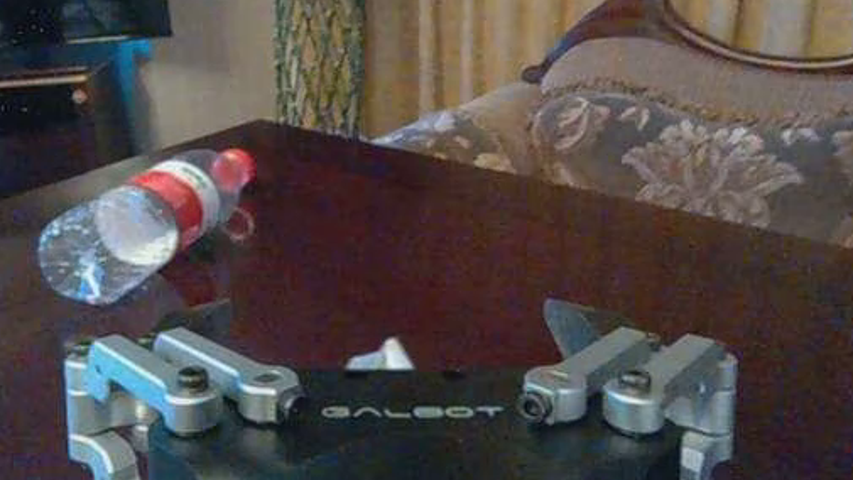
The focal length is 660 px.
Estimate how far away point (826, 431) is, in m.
0.287
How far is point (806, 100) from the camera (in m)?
1.323
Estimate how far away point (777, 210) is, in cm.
123.4
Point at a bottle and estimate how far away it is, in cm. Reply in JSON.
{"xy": [112, 240], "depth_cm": 39.3}
